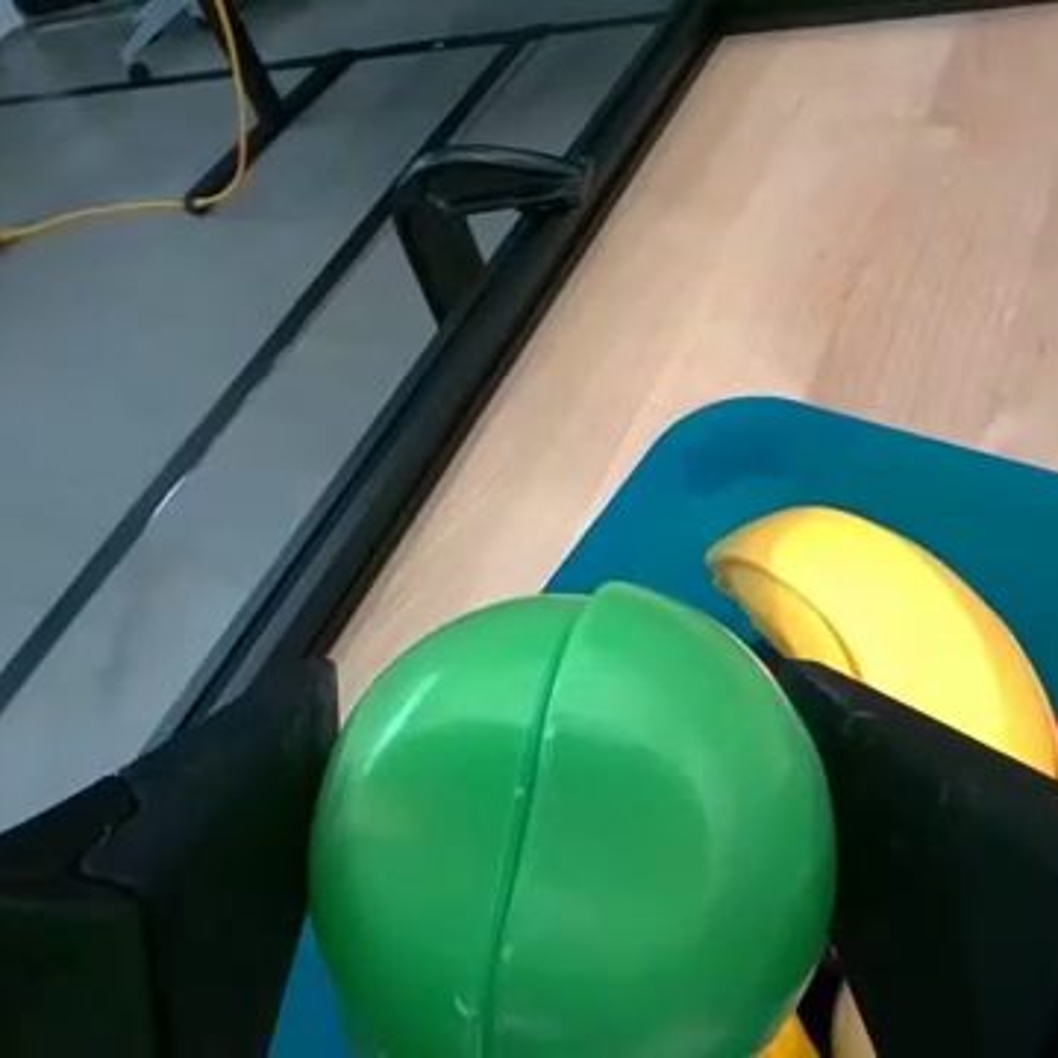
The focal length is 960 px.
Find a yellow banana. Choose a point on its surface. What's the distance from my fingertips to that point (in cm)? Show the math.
Where the fingertips would meet: pixel (564, 705), depth ≈ 11.0 cm
Yellow banana: pixel (862, 606), depth ≈ 16.0 cm
Forward = object depth - fingertip depth = 16.0 - 11.0 = 5.0 cm
Right of the fingertips ≈ 5.5 cm
Down from the fingertips ≈ -0.8 cm
Total distance = √(forward² + right² + down²) = √(5.0² + 5.5² + (-0.8)²) = 7.5 cm
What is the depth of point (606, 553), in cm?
18.5
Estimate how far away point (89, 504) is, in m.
1.913
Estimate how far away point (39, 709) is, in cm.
159.1
